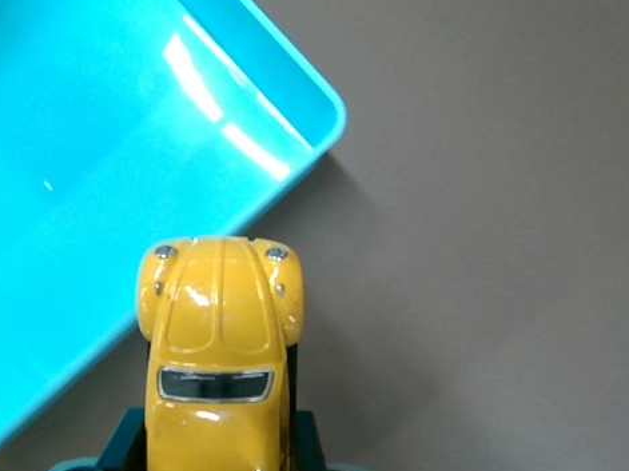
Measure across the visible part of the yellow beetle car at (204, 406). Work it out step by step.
Real span ≈ 4.0 cm
Endpoints: (146, 406), (291, 406)
Apparent span = 291 − 146 = 145 px
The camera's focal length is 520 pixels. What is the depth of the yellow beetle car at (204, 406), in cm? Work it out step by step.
Distance from the camera = focal length × real span ÷ apparent span = 520 × 4.0 ÷ 145 = 14.3 cm
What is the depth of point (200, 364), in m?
0.138
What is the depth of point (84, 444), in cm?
34.6
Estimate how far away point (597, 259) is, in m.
0.310
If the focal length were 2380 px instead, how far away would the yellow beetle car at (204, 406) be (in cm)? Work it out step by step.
Distance from the camera = focal length × real span ÷ apparent span = 2380 × 4.0 ÷ 145 = 65.7 cm
